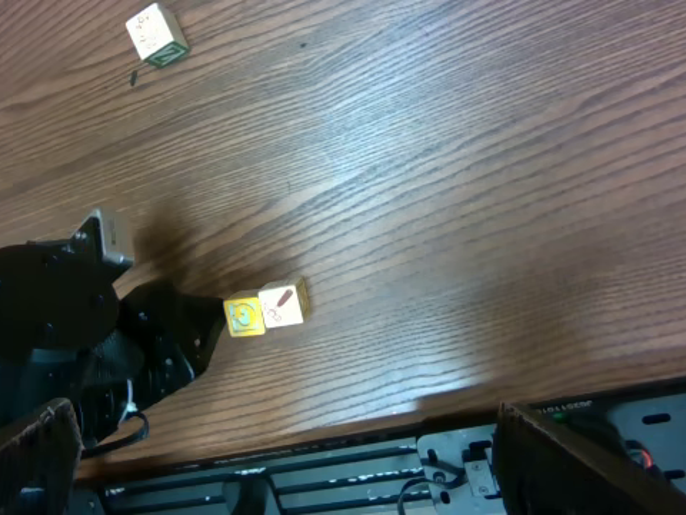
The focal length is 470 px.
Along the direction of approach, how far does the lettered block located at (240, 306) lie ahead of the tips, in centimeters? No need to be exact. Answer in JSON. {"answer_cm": 24}
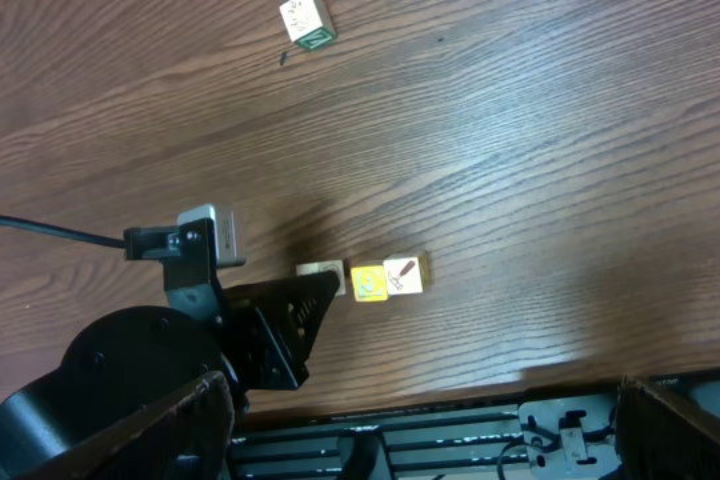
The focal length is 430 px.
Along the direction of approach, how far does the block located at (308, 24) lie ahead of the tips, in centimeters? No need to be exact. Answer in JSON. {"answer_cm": 31}
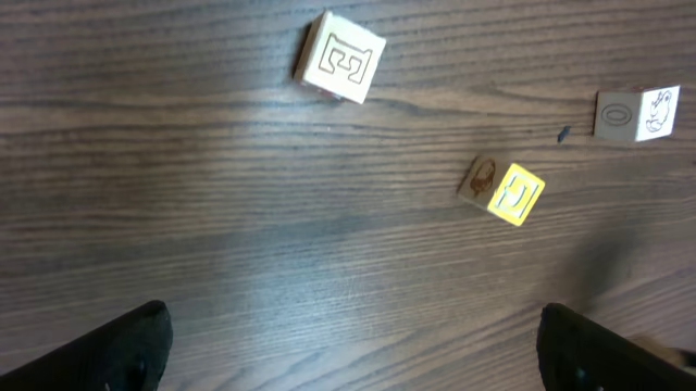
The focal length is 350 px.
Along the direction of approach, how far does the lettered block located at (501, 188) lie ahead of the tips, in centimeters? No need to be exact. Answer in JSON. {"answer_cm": 11}
